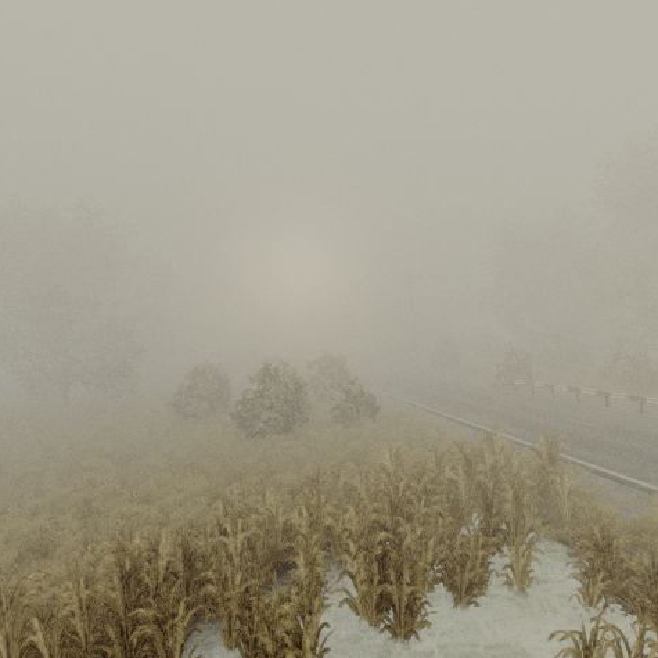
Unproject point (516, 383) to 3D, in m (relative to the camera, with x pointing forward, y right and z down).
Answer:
(29.56, 12.82, 3.80)

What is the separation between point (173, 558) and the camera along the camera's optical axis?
7893 mm

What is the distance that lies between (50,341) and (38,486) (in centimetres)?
2161

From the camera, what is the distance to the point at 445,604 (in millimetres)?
8382

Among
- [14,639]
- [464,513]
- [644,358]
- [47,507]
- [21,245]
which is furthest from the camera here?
[21,245]

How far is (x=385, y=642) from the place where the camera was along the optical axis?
751 cm

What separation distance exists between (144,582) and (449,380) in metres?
33.2

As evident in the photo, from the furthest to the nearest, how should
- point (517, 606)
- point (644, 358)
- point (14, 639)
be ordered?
point (644, 358) > point (517, 606) > point (14, 639)

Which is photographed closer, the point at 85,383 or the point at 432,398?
the point at 432,398

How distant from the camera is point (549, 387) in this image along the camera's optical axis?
26.3m

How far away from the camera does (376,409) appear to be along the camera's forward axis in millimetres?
24018

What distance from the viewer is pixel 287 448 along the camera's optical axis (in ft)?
63.7

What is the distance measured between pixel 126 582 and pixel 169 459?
42.6ft

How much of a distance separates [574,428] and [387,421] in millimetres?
8982

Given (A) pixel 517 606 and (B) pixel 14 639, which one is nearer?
(B) pixel 14 639

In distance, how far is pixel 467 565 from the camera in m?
7.81

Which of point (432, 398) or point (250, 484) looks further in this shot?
point (432, 398)

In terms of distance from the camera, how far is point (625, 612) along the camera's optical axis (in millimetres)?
6952
